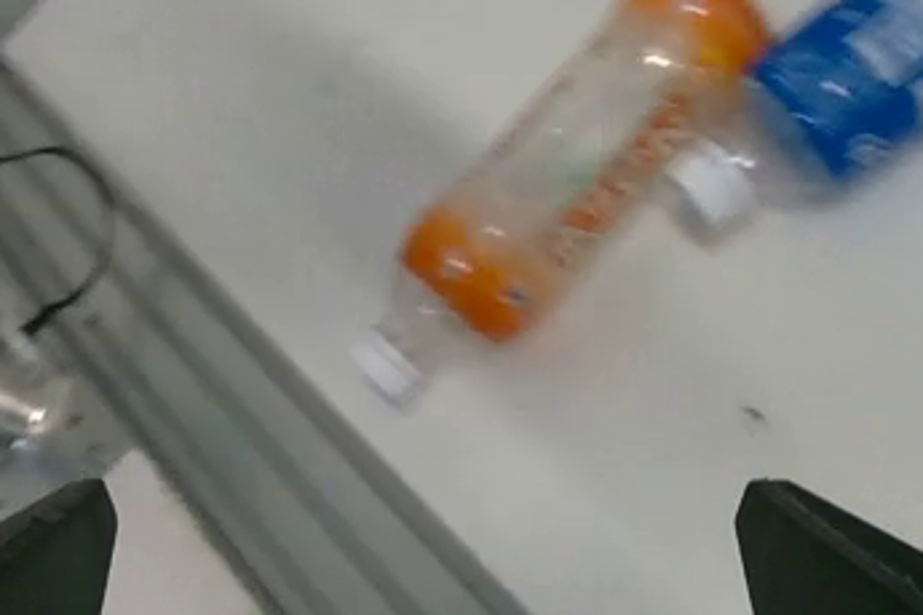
1. When the orange-labelled bottle seen at 597,172 is moved to the metal rail seen at 373,576, does it go right or left in the photo?
Options: left | right
left
2. The orange-labelled bottle seen at 597,172 remains still. In the picture, must the metal rail seen at 373,576 travel down or up to get to it?
Options: down | up
up
